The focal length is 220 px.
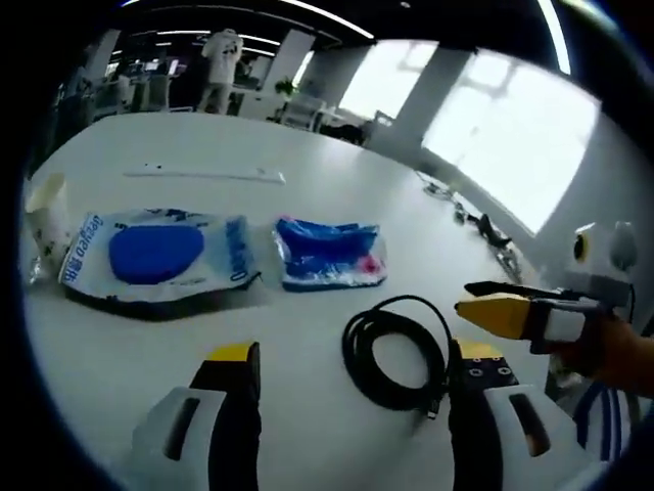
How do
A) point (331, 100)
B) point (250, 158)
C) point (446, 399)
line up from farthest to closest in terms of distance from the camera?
point (331, 100), point (250, 158), point (446, 399)

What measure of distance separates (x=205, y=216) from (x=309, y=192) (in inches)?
7.86

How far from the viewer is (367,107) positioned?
10.139ft

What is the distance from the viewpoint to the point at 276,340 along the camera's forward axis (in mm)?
152

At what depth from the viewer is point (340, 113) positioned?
11.437ft

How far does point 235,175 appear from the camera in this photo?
0.312m

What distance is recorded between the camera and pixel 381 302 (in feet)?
0.777

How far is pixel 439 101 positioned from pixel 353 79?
7.172 ft

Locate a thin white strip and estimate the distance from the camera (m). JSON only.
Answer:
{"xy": [204, 172], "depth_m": 0.280}

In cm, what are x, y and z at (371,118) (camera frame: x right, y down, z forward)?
(38.5, -217.6, 305.7)

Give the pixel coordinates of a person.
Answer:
(220, 60)

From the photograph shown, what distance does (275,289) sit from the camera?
0.618 ft

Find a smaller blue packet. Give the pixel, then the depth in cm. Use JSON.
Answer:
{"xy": [329, 252], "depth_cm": 24.3}

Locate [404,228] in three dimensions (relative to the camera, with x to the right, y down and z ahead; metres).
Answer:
(0.114, -0.046, 0.430)

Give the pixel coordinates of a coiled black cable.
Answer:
(398, 352)

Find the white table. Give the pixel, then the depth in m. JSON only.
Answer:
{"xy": [337, 185], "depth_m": 0.455}

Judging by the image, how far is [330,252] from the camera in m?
0.244

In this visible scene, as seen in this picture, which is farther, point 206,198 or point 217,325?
point 206,198

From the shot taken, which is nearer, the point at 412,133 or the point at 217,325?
the point at 217,325

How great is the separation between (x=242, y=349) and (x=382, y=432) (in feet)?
0.404

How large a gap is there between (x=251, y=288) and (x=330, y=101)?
4864 mm

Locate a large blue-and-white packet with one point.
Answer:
(153,256)

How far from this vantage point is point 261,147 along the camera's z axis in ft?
1.514
